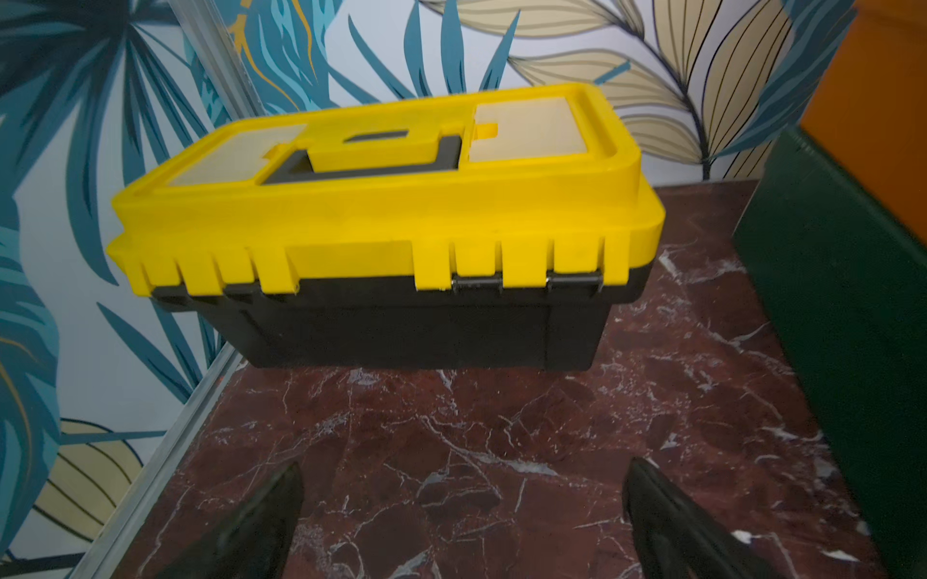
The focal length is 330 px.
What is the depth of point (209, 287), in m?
0.212
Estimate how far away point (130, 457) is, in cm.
31.6
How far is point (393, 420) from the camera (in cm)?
27.9
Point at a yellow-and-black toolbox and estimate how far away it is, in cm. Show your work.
Position in the image: (381, 225)
Edges: (122, 271), (663, 218)
Span in pixels = √((663 − 122)² + (271 − 218)²) = 544 px
Real span ≈ 33.6 cm
Depth = focal length × real span / span in pixels = 330 × 33.6 / 544 = 20.4 cm
